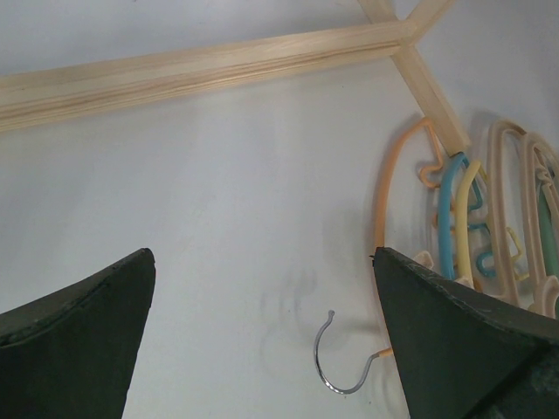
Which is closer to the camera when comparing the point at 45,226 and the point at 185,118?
the point at 45,226

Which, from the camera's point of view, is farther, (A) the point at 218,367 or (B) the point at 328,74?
(B) the point at 328,74

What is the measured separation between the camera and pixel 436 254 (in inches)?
13.95

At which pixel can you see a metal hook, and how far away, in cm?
(319, 361), 28.0 cm

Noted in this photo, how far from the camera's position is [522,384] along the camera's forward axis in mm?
65

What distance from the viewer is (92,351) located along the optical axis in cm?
9.5

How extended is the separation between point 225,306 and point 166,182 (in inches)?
4.08

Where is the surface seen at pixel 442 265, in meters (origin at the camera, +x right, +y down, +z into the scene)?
(0.144, 0.050, 0.335)

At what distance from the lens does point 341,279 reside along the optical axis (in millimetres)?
311

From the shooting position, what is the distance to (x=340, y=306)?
0.302 m

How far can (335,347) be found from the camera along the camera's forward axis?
0.947 feet

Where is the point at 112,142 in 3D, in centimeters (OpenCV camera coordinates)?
(-12.7, -5.1, 28.1)

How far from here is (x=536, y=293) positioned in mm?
321

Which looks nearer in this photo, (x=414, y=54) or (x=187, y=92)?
(x=187, y=92)

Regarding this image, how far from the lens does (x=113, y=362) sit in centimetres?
10.8

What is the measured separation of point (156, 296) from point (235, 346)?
0.215 ft

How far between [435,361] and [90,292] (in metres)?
0.092
